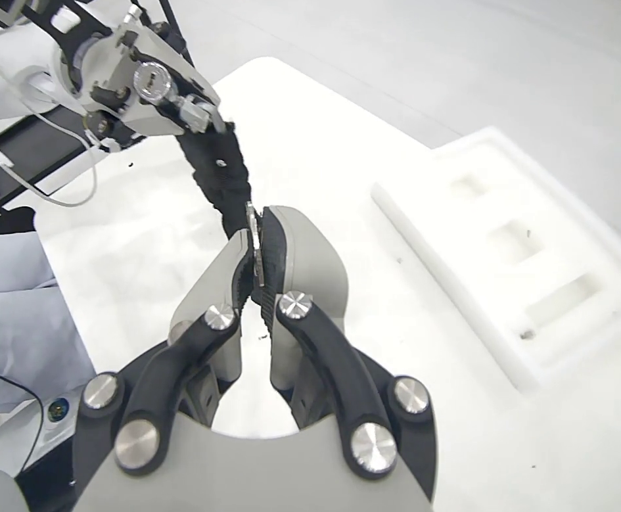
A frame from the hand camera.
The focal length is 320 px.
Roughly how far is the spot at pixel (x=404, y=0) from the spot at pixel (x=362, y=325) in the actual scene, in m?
about 2.123 m
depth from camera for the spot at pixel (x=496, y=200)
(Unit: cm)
about 44.2 cm
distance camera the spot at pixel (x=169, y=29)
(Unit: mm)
about 186 mm
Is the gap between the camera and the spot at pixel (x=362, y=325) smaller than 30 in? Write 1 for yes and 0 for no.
1
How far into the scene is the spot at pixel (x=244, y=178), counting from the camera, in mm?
about 209 mm
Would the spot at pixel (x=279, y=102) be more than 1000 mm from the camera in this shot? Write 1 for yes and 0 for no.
0
